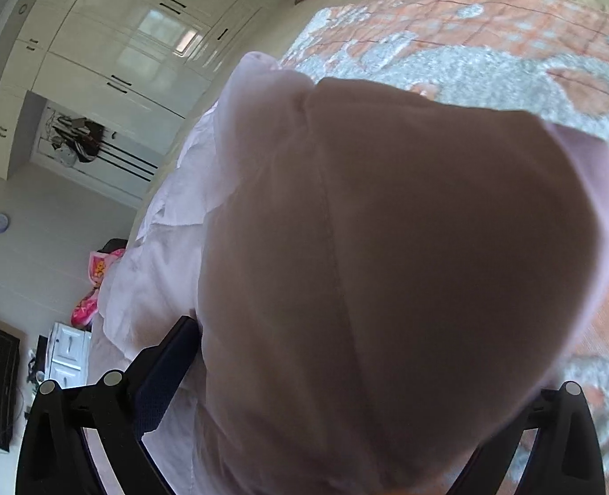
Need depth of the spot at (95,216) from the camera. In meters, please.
2.301 m
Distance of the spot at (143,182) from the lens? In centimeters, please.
273.4 cm
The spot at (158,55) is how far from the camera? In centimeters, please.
157.7 cm
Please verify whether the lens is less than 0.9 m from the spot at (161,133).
no
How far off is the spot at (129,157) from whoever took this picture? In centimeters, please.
245.6 cm
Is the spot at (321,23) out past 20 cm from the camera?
yes
